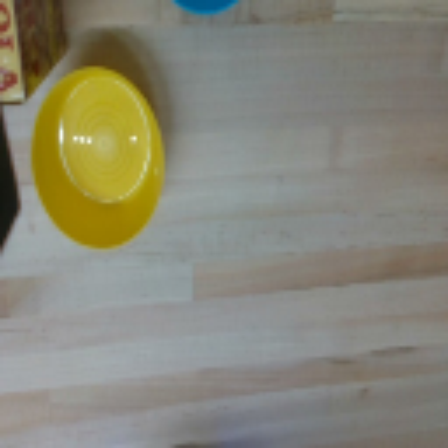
The yellow bowl less wide than 23 centimetres?
[1] Yes [2] No
Answer:
1
